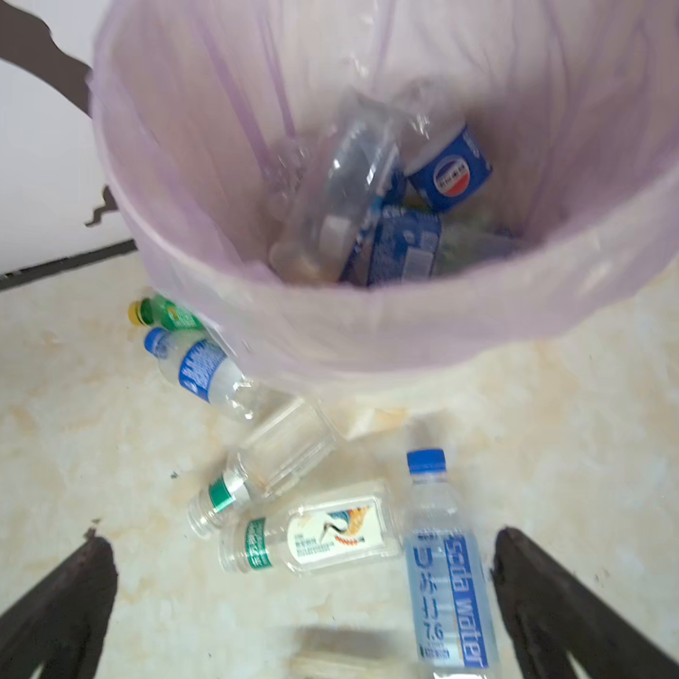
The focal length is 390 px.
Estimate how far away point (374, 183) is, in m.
0.267
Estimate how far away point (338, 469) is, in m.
0.391
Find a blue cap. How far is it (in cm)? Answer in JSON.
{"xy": [429, 459], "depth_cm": 33.5}
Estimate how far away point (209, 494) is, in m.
0.369
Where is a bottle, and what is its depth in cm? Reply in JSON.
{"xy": [455, 640], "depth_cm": 27.8}
